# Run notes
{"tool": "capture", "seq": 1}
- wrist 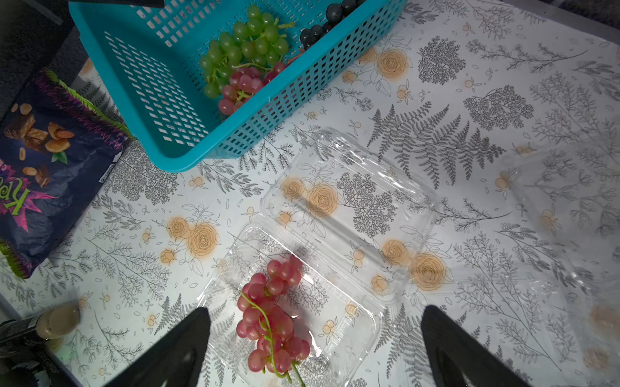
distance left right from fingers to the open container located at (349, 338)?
4.2 centimetres to the right

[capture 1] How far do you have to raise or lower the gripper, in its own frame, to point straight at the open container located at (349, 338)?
16.9 centimetres down

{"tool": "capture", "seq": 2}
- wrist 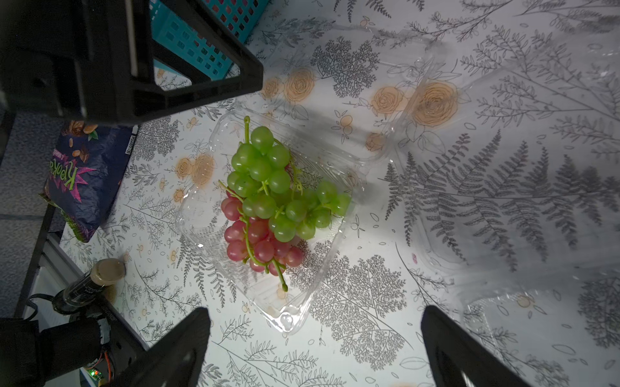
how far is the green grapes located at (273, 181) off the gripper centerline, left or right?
3.3 centimetres to the left

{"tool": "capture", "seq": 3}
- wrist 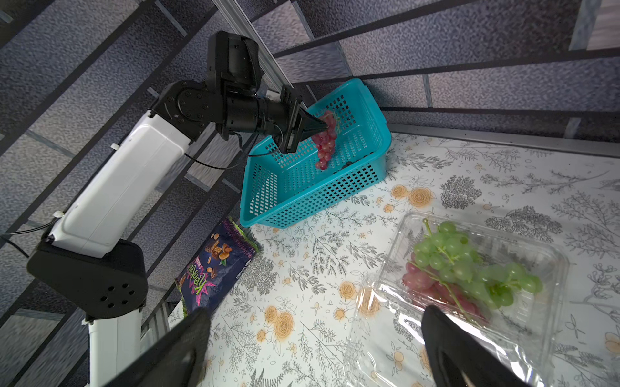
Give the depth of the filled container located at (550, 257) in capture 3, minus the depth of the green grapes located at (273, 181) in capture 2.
9.0 centimetres

